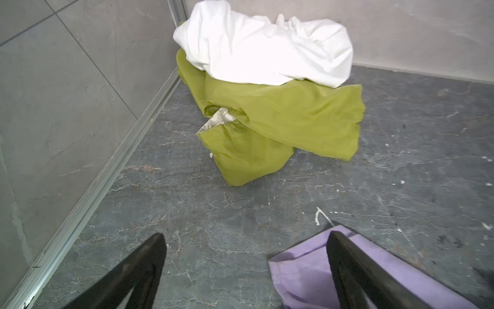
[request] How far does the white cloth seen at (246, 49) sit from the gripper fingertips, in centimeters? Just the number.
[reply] 30.5
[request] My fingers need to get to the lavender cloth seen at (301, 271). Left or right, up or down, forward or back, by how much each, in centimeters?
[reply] right 7.3; down 15.2; forward 7.4
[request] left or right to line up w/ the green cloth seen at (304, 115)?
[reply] right
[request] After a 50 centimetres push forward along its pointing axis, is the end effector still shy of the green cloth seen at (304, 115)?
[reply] no
